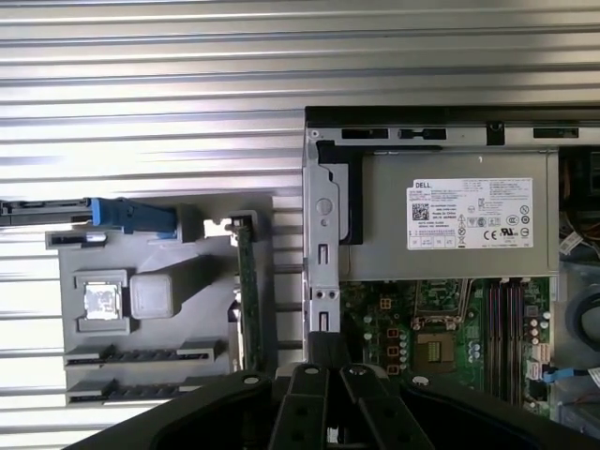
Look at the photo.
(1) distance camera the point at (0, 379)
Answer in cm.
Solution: 38.0
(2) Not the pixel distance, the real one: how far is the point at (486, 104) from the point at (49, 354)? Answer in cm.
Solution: 51.9
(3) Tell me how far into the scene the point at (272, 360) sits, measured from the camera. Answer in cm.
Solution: 37.8
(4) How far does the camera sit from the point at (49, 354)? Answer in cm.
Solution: 37.9
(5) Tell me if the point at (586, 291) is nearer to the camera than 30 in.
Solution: Yes.
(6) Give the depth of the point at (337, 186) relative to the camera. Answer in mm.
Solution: 209
